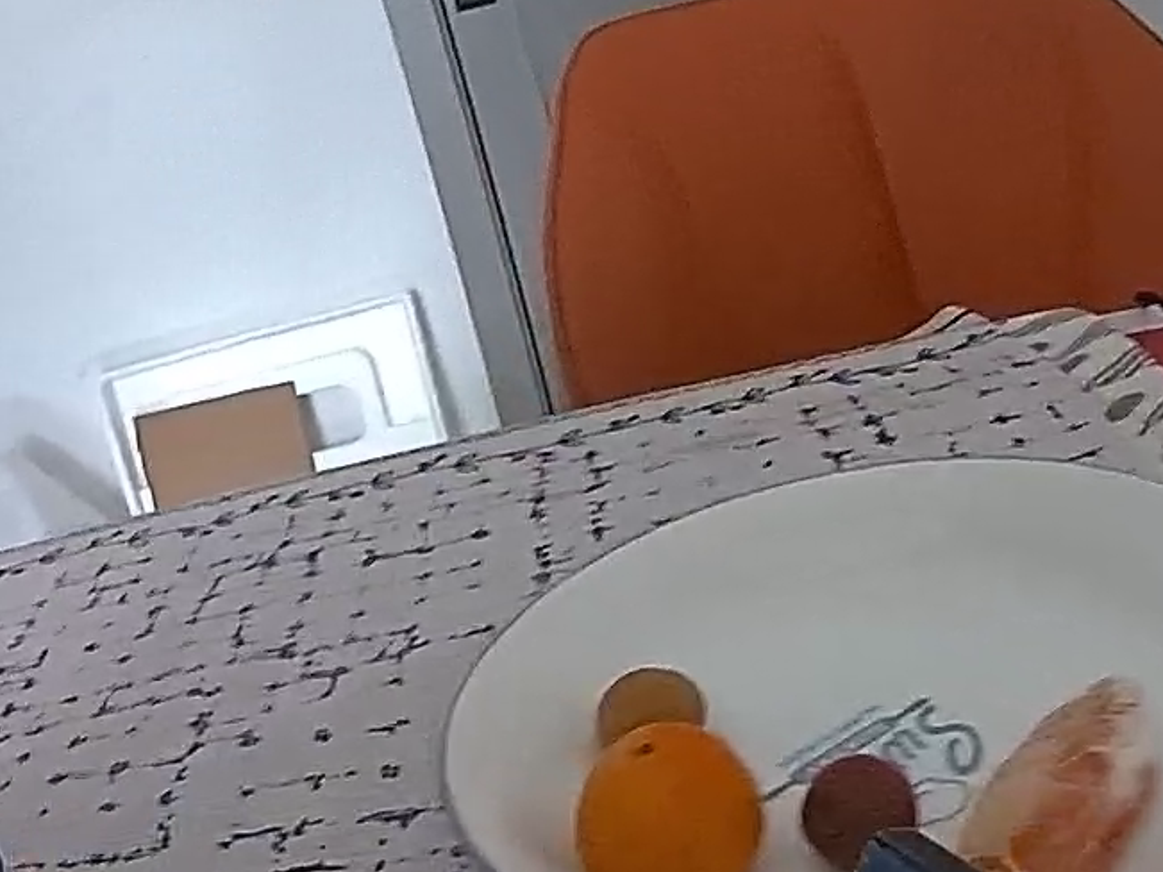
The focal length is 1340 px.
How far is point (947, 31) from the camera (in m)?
0.777
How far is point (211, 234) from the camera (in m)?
1.782
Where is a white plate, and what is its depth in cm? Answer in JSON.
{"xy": [913, 615], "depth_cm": 34.1}
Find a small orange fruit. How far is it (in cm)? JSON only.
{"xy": [665, 833], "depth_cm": 26.1}
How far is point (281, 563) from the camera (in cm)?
52.1
